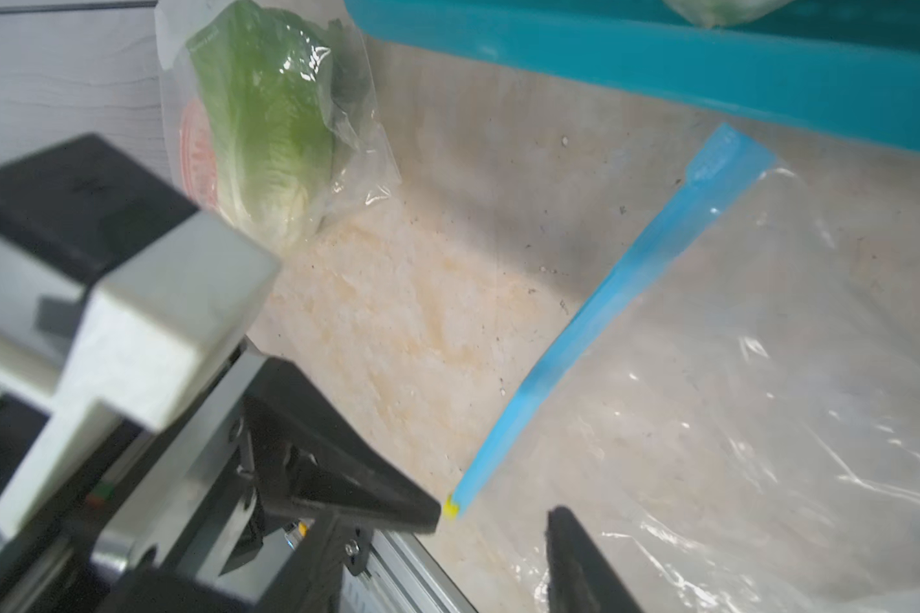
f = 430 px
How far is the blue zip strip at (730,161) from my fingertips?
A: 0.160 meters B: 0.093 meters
A
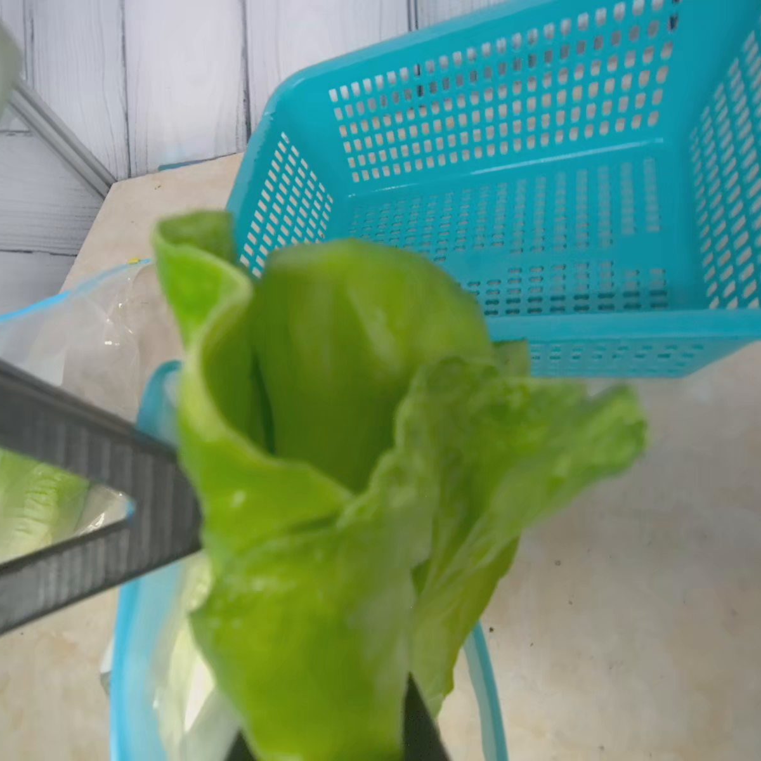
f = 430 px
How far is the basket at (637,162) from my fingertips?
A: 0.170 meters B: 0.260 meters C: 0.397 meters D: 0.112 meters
C
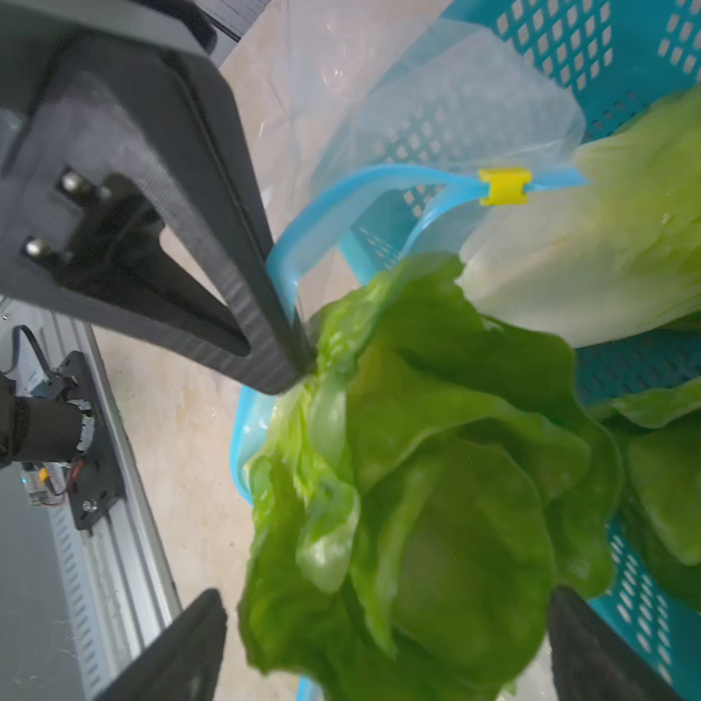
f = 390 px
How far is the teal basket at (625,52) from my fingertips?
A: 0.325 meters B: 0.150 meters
A
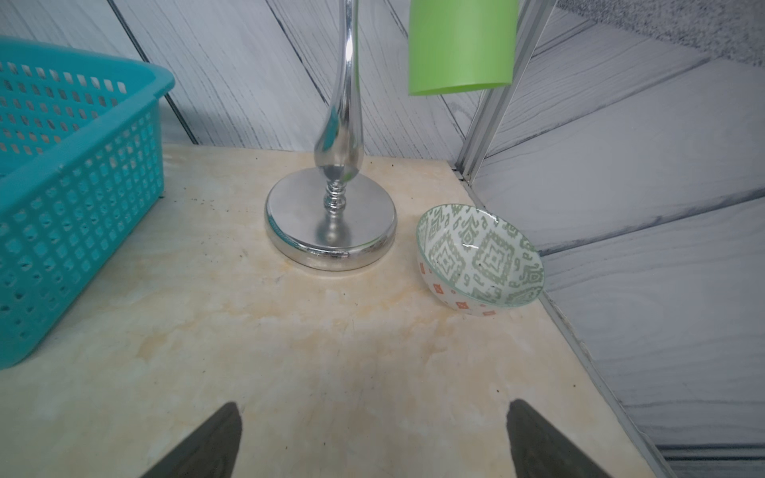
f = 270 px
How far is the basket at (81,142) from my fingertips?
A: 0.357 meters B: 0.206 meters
B
